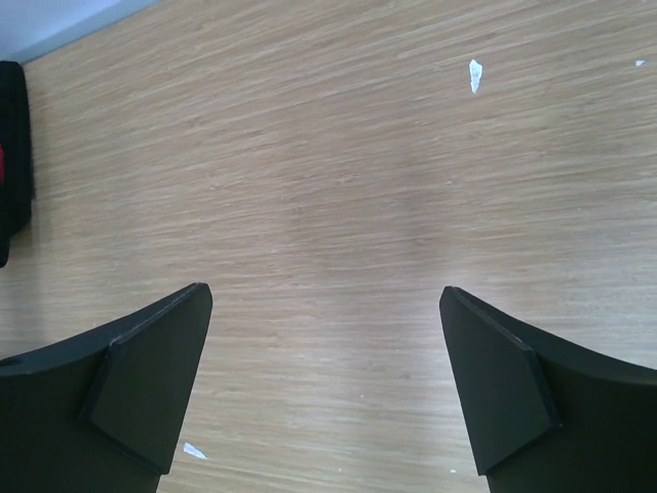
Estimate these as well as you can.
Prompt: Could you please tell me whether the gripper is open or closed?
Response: It is open.

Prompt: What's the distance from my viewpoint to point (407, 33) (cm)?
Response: 36.9 cm

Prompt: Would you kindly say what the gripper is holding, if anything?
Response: The gripper does not appear to be holding anything.

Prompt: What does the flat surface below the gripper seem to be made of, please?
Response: Wood or wood-effect laminate.

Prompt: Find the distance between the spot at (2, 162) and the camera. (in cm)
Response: 57.1 cm

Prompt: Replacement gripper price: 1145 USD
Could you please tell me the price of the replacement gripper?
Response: 1145 USD

